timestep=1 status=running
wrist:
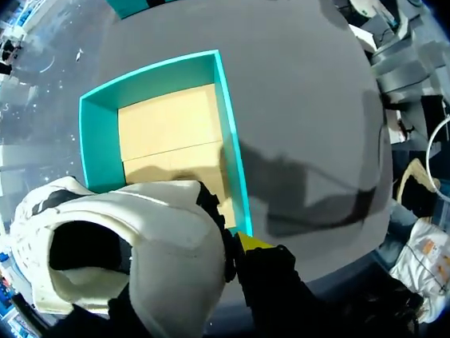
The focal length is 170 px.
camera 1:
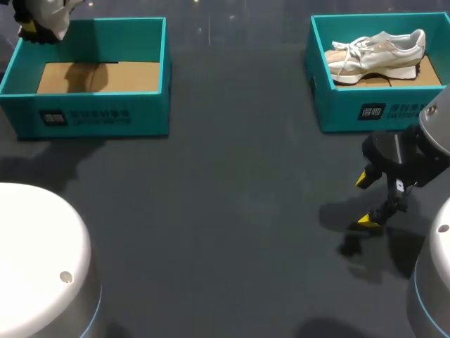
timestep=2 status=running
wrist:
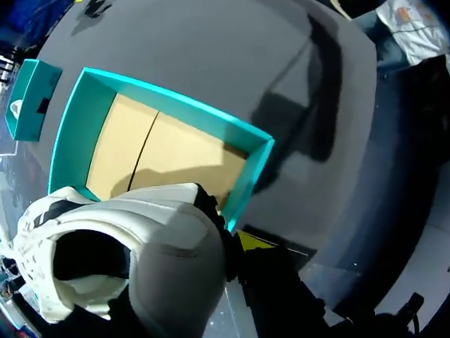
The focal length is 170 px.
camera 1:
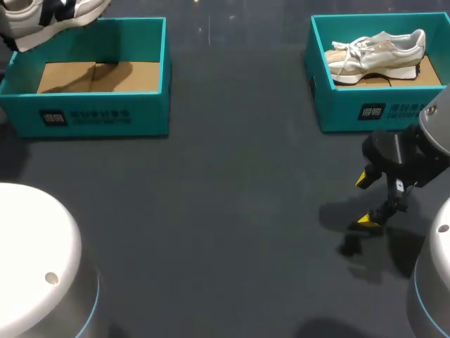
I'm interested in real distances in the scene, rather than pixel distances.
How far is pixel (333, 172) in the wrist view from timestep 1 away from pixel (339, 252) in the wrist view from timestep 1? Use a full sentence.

The straight-line distance between pixel (333, 172) in the wrist view from timestep 1 and pixel (339, 252) in the wrist view from timestep 1 is 0.289 m.

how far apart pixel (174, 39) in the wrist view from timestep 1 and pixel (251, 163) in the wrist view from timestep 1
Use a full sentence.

The estimated distance from pixel (251, 163) in the wrist view from timestep 1 to pixel (174, 39) in the wrist view from timestep 1 is 0.412 m.

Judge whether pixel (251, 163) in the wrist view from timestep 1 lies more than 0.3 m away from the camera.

Yes.

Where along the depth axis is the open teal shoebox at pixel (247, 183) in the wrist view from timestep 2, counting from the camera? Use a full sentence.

The distance between the lens and the open teal shoebox at pixel (247, 183) in the wrist view from timestep 2 is 0.210 m.

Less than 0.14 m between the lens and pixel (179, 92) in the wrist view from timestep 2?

No.

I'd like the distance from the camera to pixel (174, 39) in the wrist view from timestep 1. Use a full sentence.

Along the camera's viewing axis, pixel (174, 39) in the wrist view from timestep 1 is 0.361 m out.

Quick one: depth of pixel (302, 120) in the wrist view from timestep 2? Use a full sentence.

The camera sees pixel (302, 120) in the wrist view from timestep 2 at a depth of 0.334 m.

